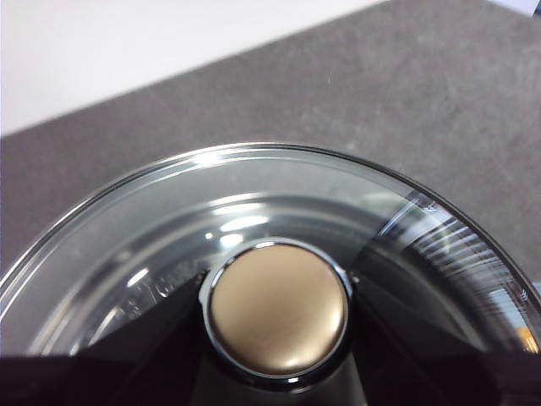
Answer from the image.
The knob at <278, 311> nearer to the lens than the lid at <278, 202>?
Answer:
Yep
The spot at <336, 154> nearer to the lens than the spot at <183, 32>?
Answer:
Yep
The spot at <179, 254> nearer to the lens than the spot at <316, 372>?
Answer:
Nope
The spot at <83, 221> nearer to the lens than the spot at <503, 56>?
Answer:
Yep
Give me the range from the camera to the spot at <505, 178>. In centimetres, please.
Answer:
Approximately 45.0 cm
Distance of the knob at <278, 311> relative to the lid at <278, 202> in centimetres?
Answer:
Approximately 8.9 cm
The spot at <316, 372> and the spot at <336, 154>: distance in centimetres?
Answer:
Approximately 11.6 cm
